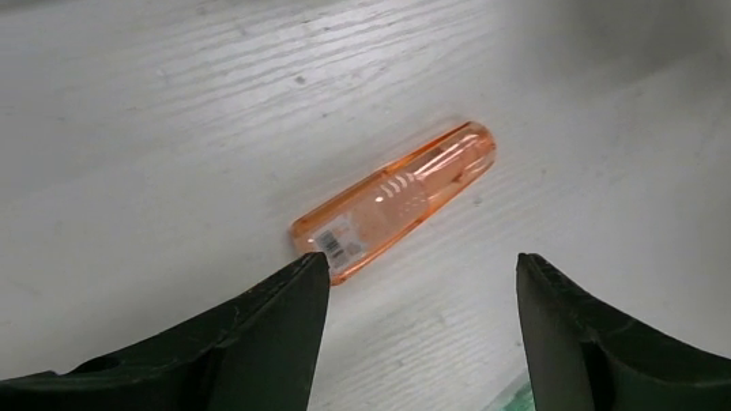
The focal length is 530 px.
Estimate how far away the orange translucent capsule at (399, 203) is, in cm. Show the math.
Actual size ≈ 2.6 cm
Opposite edges: (377, 169), (416, 228)
Size in pixels = √((416 - 377)² + (228 - 169)²) = 71 px
Distance = focal length · actual size / size in pixels = 530 · 2.6 / 71 = 19.4 cm
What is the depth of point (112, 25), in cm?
17.1
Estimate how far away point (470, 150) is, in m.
0.207
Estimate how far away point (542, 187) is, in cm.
22.7
